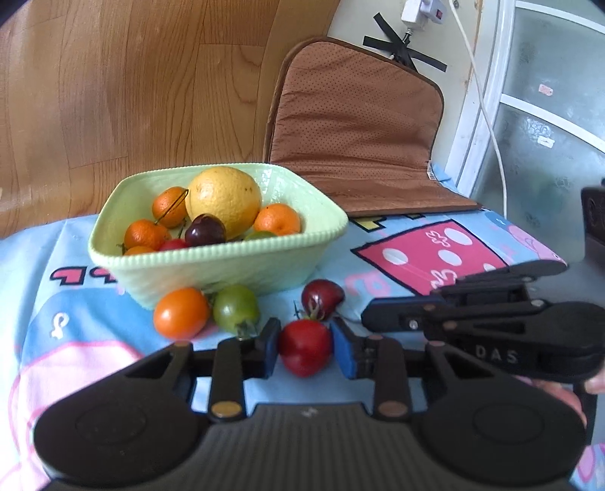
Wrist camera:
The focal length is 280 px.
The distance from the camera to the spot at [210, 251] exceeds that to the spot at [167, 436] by 3.6 inches.
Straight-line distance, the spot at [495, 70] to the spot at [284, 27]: 19.2 inches.
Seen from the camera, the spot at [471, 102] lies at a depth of 19.7 inches.
